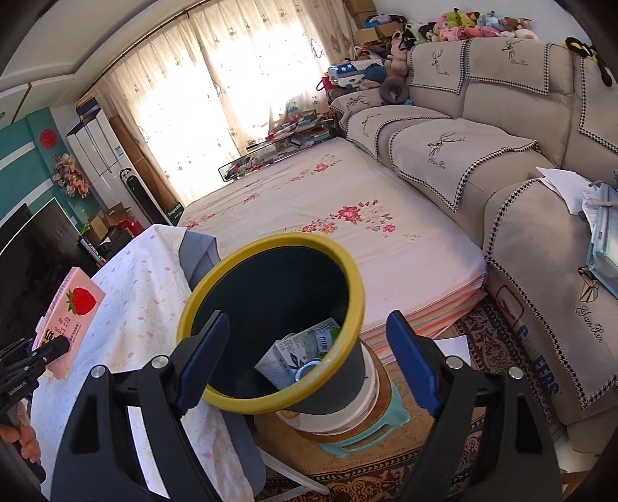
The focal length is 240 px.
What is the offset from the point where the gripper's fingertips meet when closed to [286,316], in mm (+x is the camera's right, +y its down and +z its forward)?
(-35, 73, 266)

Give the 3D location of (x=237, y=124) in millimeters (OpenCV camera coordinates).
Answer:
(-776, -1440, 2317)

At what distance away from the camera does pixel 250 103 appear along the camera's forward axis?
2186 mm

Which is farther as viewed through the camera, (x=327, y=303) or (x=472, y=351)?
(x=472, y=351)

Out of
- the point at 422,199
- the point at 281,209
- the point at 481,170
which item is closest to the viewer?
the point at 481,170

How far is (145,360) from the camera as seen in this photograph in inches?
7.60

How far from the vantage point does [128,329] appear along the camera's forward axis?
222mm

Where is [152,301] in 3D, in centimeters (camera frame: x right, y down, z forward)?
(-22.3, 7.0, 28.6)

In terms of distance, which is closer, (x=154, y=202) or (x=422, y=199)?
(x=422, y=199)

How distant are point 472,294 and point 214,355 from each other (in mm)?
878

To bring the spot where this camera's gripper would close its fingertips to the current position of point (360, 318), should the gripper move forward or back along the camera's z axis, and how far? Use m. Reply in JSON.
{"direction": "forward", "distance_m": 0.068}

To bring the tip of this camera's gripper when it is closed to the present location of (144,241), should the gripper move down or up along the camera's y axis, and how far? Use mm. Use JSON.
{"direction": "up", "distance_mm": 58}

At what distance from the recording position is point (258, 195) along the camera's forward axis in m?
1.761

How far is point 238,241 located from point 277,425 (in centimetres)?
99.5

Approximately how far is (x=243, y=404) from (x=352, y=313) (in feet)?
0.411

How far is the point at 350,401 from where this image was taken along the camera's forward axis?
0.340 meters

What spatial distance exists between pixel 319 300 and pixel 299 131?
222.2cm

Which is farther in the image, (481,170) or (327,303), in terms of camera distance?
(481,170)

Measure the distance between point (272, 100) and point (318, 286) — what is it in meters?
2.570

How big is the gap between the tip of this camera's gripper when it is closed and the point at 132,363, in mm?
213

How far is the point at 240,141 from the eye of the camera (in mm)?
2446

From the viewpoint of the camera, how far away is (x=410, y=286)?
2.388 feet

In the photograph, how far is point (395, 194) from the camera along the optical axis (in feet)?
3.717

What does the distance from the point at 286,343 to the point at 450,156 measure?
82.6 cm

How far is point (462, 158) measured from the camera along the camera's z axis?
65.3cm

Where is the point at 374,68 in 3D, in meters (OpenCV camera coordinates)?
(0.576, -1.567, 1.507)

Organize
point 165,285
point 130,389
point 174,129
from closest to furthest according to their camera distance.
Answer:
point 130,389 → point 165,285 → point 174,129
